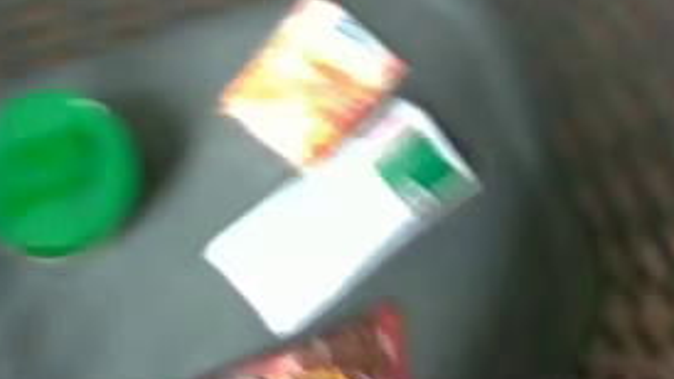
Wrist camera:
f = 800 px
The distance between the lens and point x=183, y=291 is 38.8 centimeters.
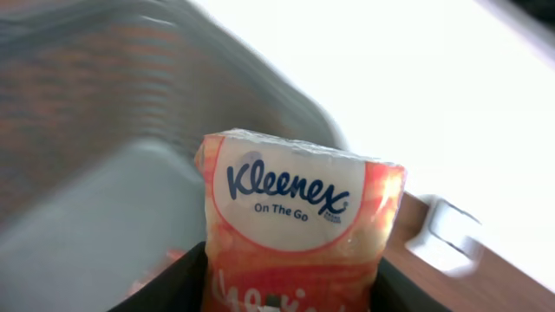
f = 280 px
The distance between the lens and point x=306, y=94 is 30.1 centimeters.
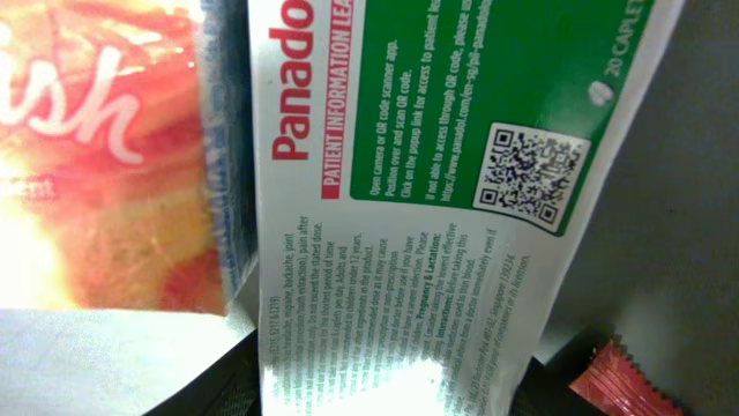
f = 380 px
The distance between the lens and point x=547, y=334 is 9.1 centimeters.
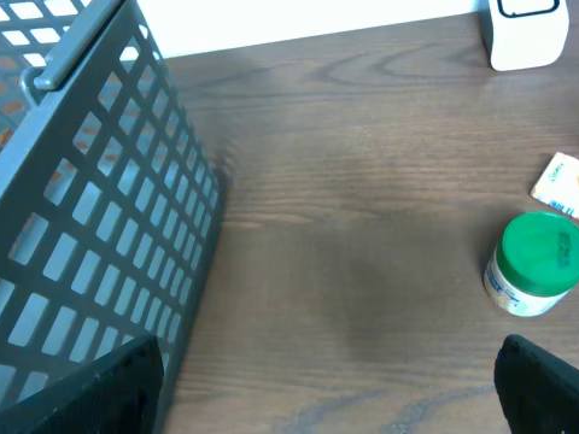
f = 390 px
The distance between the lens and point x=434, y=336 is 35.6 centimeters.
